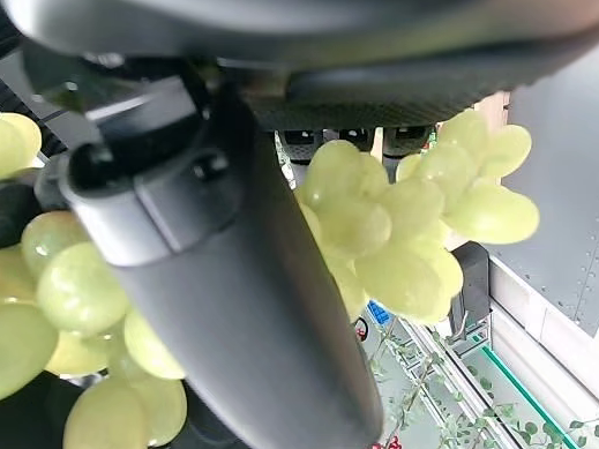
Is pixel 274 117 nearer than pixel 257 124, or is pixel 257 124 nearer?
pixel 257 124

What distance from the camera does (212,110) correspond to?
0.05 metres

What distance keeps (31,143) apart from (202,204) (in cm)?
8.7

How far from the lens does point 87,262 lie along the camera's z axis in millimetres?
74

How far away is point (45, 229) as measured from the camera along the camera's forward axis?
0.255 feet

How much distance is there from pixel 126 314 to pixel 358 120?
0.07 meters

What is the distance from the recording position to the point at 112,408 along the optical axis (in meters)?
0.07

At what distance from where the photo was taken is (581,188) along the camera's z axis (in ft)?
1.80

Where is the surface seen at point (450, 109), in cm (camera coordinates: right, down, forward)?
(3.2, -2.4, 7.4)

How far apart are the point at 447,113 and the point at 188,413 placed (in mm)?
128

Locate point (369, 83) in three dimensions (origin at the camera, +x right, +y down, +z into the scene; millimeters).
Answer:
(12, -24, 59)

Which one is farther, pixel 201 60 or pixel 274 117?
pixel 274 117

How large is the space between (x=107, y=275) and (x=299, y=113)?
54 mm

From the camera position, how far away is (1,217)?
0.267 feet

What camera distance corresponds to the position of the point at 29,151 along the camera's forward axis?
0.10 m

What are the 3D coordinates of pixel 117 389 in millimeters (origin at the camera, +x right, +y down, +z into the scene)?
(-42, 38, 80)

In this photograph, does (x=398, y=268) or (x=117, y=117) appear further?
(x=398, y=268)

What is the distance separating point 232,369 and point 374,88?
52 millimetres

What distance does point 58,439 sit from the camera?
8.0cm

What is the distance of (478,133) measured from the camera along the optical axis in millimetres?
108

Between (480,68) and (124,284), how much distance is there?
0.06m
